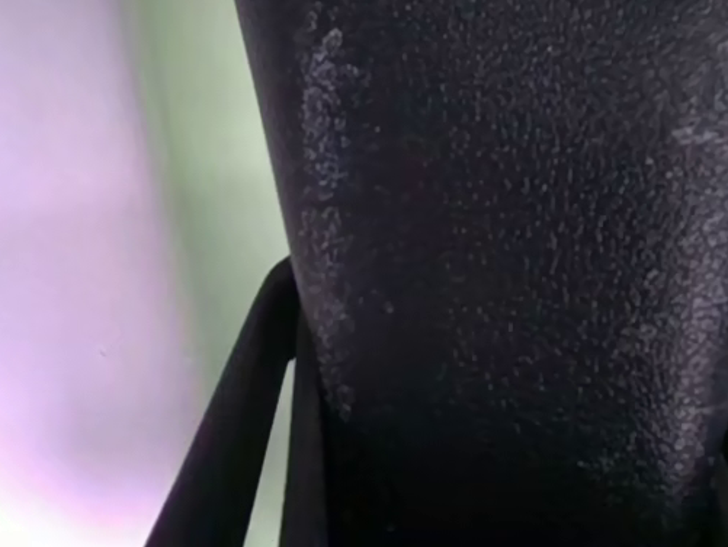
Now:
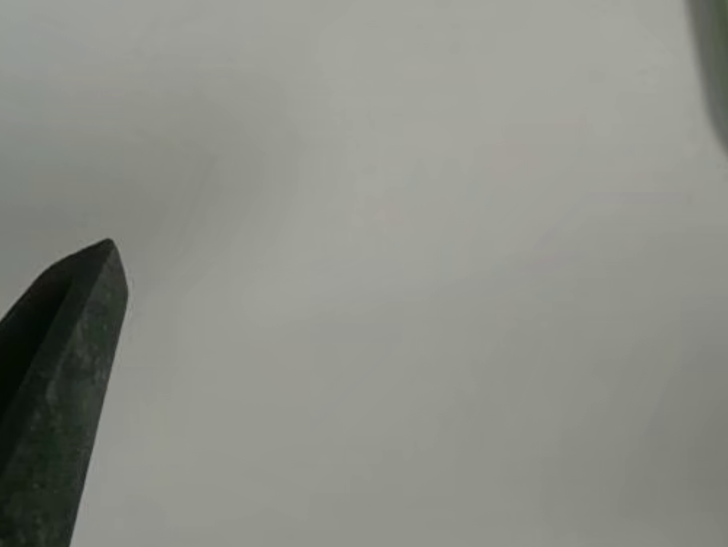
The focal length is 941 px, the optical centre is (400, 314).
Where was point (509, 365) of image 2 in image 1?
out of view
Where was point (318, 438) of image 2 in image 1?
out of view
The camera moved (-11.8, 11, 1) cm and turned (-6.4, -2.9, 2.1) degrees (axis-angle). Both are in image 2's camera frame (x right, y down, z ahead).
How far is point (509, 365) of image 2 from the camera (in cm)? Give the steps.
Same point in image 1: out of view, so can't triangulate
Depth ≈ 27.7 cm
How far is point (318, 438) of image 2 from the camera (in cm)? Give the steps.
Same point in image 1: out of view, so can't triangulate
Depth ≈ 27.5 cm
